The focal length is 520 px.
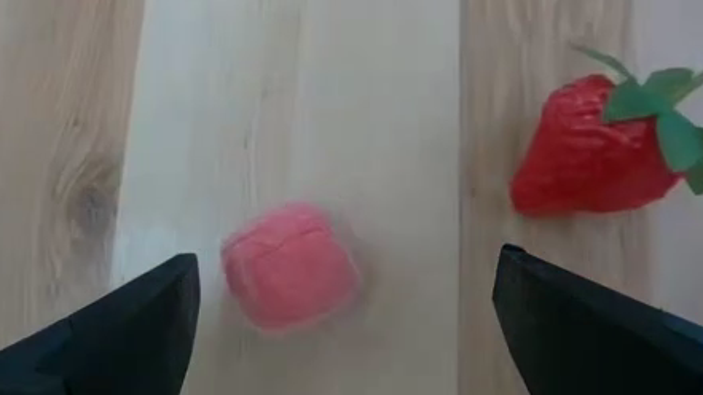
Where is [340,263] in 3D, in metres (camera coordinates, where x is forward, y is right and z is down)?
(0.110, -0.003, 0.014)

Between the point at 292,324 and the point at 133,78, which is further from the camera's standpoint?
the point at 133,78

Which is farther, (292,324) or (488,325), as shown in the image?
(488,325)

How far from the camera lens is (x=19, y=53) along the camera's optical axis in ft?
0.439

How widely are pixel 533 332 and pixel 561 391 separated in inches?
0.42

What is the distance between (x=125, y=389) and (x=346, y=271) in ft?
0.171

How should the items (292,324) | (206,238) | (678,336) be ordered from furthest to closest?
(206,238) → (292,324) → (678,336)

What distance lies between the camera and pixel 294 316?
0.352ft

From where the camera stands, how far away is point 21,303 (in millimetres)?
123

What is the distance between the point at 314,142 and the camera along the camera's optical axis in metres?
0.135

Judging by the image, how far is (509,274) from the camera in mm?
104

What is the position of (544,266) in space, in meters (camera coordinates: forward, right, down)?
(0.100, 0.035, 0.013)

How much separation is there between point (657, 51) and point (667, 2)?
0.015 m

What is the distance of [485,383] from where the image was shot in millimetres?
127

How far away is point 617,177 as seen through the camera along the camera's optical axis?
0.368ft

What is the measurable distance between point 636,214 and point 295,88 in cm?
9.2

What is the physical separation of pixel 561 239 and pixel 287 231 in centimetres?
7.0

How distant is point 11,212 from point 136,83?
47mm

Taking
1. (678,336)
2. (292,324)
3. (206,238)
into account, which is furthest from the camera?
(206,238)

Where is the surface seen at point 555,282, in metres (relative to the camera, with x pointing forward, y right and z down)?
(0.091, 0.034, 0.014)

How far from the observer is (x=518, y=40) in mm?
142

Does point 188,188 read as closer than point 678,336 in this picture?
No

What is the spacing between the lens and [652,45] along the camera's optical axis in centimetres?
14.4
